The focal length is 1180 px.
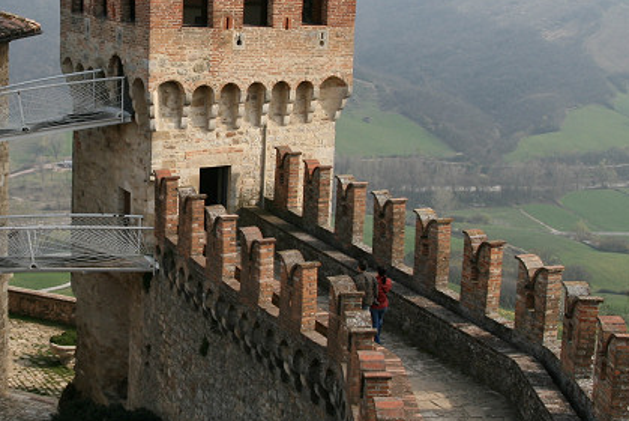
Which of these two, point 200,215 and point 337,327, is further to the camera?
point 200,215

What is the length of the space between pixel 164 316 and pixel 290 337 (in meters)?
5.65

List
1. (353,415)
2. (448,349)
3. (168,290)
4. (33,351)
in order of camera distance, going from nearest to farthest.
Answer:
(353,415) → (448,349) → (168,290) → (33,351)

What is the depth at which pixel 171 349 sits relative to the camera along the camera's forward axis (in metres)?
22.4

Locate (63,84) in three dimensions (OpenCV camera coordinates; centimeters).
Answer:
(-484, -243, 2242)

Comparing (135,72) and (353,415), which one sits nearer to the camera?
(353,415)

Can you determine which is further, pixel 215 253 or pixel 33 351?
pixel 33 351

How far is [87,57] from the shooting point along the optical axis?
24.5 metres

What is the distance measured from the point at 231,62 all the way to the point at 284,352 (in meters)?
7.05

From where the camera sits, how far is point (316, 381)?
55.1ft

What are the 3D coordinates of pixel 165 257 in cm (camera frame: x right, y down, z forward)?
(-283, 91, 2243)

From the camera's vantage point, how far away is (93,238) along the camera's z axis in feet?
74.8

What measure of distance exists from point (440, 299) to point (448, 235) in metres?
1.05

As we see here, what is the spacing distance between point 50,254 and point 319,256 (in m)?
5.16

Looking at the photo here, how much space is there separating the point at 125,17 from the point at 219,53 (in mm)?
2046

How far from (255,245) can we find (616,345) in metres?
6.11

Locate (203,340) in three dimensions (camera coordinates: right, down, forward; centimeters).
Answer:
(-196, 229, 2085)

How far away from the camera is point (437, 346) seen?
18.4 m

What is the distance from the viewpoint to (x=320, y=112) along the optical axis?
24281 millimetres

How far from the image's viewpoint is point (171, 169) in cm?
2273

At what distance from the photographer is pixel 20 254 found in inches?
893

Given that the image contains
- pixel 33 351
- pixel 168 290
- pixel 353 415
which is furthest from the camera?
pixel 33 351

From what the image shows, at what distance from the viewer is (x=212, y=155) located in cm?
2310
